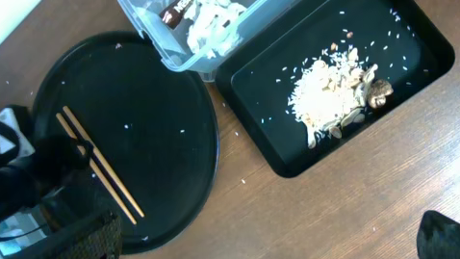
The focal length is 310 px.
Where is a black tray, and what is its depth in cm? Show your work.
Location: (352, 4)
Edges: (245, 126), (415, 4)
Size in the image = √((415 - 245)² + (126 - 4)²) = 209 px
Real size ≈ 27.9 cm
Distance = focal length × real size / size in the image = 310 × 27.9 / 209 = 41.4 cm
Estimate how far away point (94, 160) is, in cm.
53.3
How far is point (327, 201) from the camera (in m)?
0.44
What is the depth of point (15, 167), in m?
0.37
